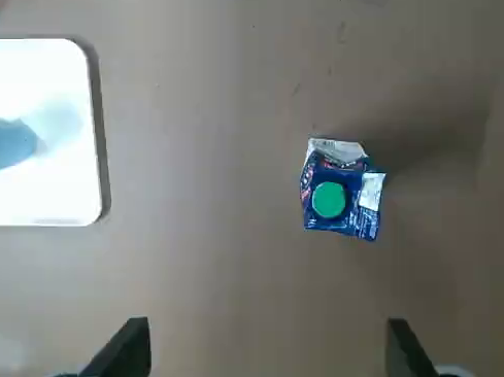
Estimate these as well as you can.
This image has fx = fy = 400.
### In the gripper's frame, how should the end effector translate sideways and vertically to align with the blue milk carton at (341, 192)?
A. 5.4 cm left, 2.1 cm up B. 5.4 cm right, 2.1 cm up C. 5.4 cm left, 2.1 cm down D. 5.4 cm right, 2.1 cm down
B.

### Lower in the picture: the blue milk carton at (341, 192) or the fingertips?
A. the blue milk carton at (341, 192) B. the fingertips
B.

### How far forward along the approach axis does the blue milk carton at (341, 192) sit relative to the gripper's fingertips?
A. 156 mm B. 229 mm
B.

